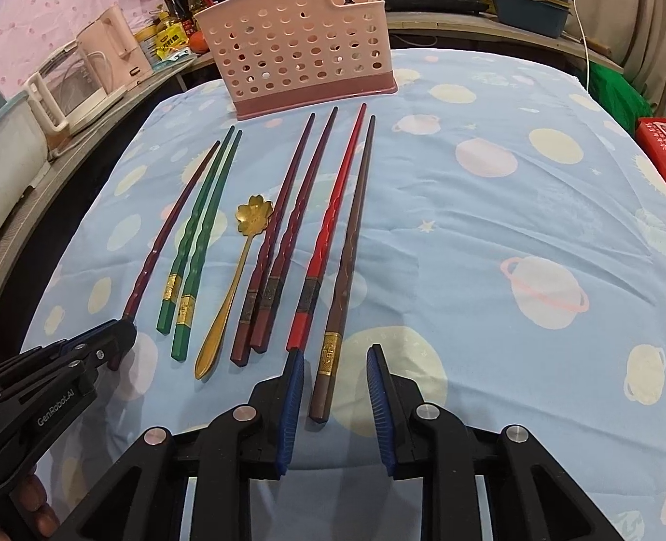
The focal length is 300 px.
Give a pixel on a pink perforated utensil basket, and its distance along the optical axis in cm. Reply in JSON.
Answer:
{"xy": [301, 48], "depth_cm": 23.5}

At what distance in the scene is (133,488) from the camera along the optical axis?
0.152 feet

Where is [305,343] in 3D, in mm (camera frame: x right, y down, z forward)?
(-13, 34, 136)

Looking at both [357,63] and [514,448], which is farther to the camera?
[357,63]

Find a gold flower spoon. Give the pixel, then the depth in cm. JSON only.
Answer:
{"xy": [233, 286], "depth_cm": 16.6}

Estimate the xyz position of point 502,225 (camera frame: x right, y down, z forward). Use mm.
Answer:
(97, -27, 151)

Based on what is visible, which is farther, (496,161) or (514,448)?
(496,161)

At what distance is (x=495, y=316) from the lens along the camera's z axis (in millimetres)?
124

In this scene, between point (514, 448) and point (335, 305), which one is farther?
point (335, 305)

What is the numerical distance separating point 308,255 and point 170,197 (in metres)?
0.168

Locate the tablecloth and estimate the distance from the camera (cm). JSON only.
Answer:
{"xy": [527, 228], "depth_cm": 14.6}

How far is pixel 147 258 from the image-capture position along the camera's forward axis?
20.0cm

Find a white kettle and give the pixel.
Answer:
(92, 78)

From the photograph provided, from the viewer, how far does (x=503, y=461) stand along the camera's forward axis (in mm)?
57

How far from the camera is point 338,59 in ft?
0.812

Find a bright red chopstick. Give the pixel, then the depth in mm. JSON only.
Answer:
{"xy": [329, 234], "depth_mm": 170}

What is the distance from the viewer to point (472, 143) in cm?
19.8

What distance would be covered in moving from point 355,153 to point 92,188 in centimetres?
66.6

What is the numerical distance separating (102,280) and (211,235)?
0.391 feet

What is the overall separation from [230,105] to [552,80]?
18.03 inches

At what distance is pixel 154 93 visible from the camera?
479 millimetres

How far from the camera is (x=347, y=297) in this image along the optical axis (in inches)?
5.73
